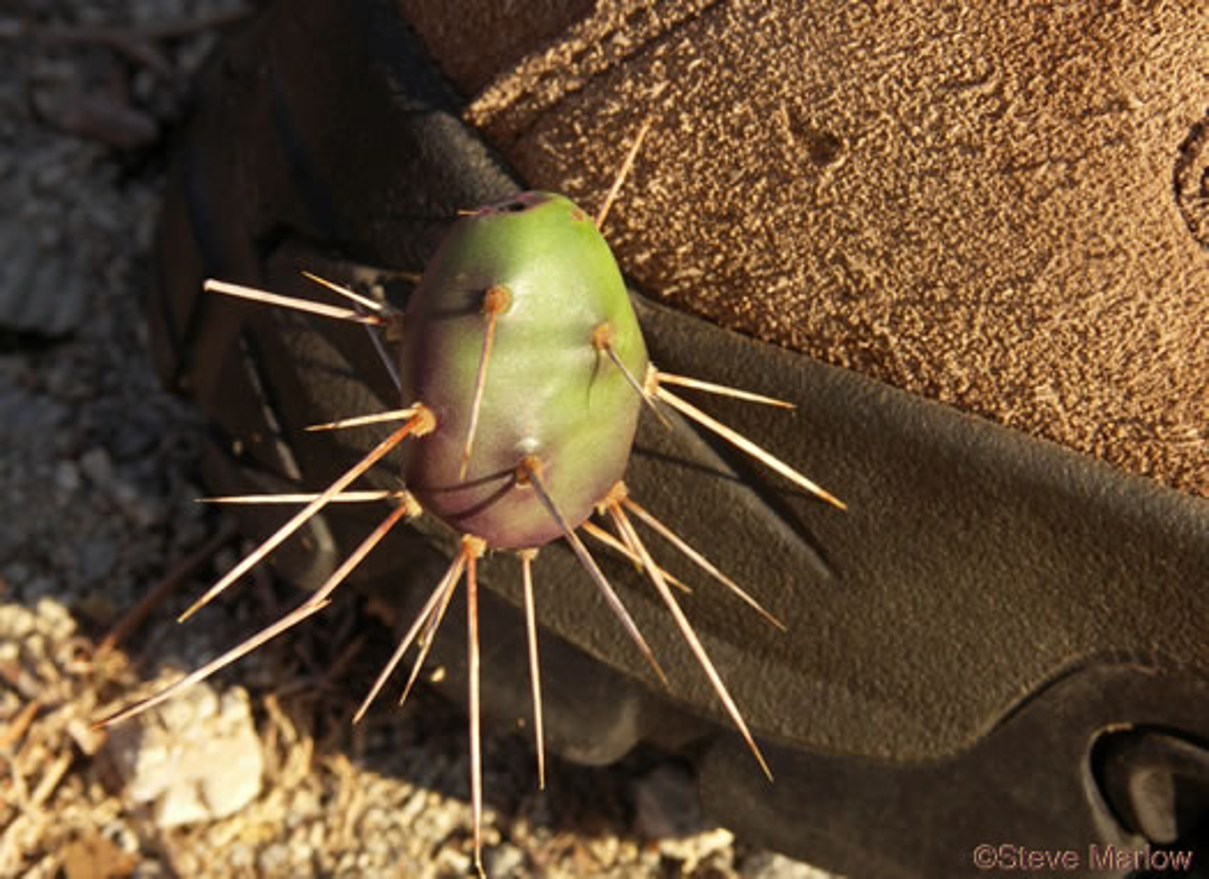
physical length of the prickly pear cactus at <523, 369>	0.029 m.
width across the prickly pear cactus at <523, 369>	0.020 m.
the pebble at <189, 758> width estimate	0.015 m.
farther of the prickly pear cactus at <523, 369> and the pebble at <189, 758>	The pebble.
